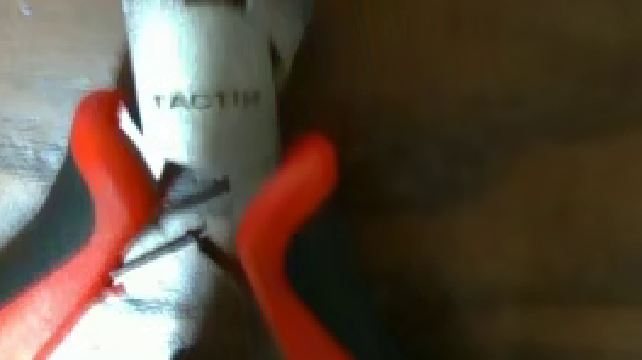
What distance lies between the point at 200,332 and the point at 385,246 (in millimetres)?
24

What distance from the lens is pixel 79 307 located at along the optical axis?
83 mm

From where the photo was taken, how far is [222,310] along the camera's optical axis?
89mm

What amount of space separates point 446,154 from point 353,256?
1.5 cm

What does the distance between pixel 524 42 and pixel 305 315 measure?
0.035 m

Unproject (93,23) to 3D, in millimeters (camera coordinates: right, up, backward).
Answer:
(-23, 16, -80)

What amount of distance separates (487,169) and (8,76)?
5.0cm

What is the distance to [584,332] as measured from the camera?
8.7 centimetres

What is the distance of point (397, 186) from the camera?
8.3 centimetres

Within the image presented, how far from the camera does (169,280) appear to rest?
88mm

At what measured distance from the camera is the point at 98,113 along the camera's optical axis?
0.076 m

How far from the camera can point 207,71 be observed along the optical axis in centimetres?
7.0

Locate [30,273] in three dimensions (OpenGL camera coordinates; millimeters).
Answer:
(-30, -10, -82)

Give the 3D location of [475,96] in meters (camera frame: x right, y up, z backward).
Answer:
(0.016, 0.008, -0.079)

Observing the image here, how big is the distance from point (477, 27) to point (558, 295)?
0.031m

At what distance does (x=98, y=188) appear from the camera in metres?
0.076

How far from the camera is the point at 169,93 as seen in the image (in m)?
0.071
